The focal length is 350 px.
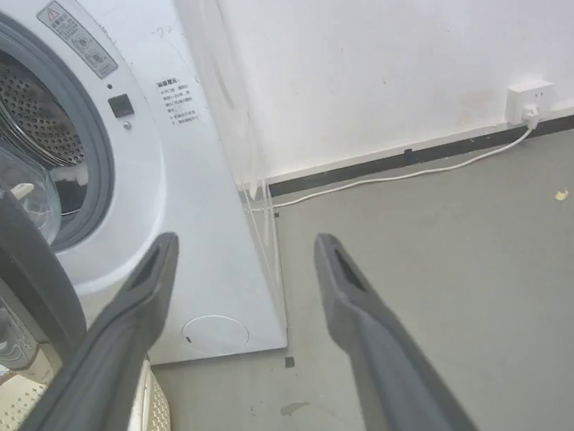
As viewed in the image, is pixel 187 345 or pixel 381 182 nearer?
pixel 187 345

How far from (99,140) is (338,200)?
27.48 inches

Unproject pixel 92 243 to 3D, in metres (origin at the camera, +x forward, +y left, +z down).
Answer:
(0.456, 0.278, 0.040)

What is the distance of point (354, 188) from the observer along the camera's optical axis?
100.3cm

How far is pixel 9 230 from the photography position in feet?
0.566

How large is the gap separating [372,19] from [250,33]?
0.279 meters

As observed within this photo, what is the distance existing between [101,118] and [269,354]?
1.587 feet

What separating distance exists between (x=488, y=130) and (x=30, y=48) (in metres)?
1.042

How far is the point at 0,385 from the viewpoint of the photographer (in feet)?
1.560

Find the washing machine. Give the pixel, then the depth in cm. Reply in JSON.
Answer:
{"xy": [182, 206], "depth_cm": 41.3}

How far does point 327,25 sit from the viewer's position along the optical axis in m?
0.816

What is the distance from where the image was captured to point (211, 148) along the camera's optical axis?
374 mm

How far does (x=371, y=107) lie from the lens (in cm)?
93.2

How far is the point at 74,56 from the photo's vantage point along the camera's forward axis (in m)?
0.324

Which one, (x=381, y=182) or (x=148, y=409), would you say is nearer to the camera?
(x=148, y=409)

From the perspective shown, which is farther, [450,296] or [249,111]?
[249,111]

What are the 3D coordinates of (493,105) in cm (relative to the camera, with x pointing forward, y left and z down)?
(96.6, -52.9, -28.5)

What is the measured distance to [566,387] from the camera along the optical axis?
50.9 centimetres
